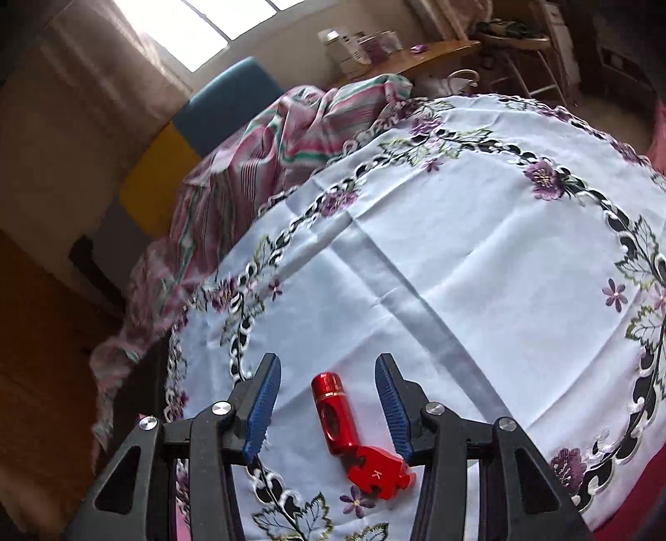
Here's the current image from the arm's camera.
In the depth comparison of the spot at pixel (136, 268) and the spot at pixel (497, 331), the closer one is the spot at pixel (497, 331).
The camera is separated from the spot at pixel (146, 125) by 64.3 centimetres.
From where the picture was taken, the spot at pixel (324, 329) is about 25.8 centimetres away.
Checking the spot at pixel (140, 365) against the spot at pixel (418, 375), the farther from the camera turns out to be the spot at pixel (140, 365).
